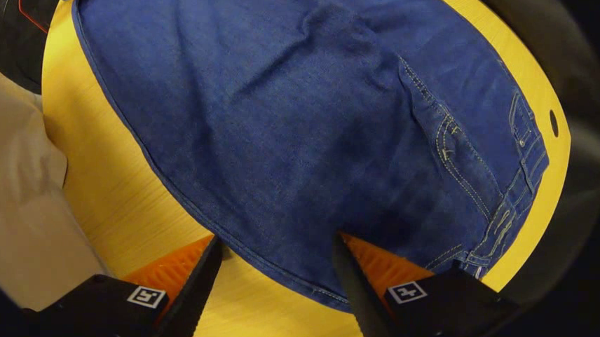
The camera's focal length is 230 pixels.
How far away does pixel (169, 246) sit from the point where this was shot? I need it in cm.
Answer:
13.6 cm
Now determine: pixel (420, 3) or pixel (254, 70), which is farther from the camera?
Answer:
pixel (420, 3)
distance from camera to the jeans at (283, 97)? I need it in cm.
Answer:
13.5 cm
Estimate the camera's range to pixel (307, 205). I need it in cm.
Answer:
14.0 cm
